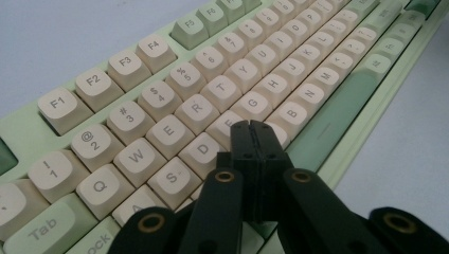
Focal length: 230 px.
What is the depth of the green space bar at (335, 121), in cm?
11.8
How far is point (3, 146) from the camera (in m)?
0.104
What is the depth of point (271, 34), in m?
0.157
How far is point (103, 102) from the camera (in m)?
0.118
